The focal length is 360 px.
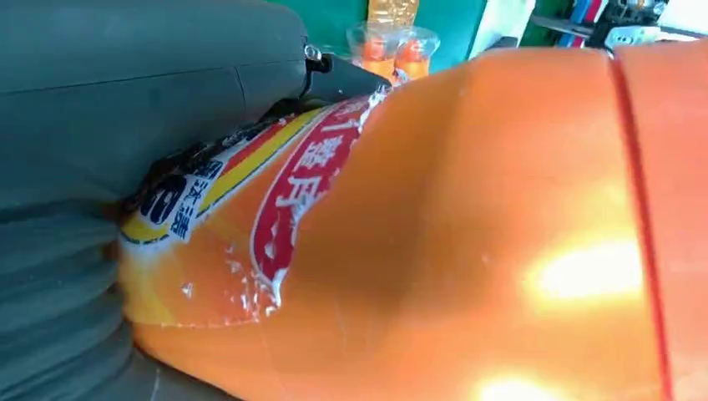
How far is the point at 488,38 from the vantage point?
3.078 feet

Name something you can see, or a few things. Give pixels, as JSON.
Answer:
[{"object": "bottle", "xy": [468, 234]}]
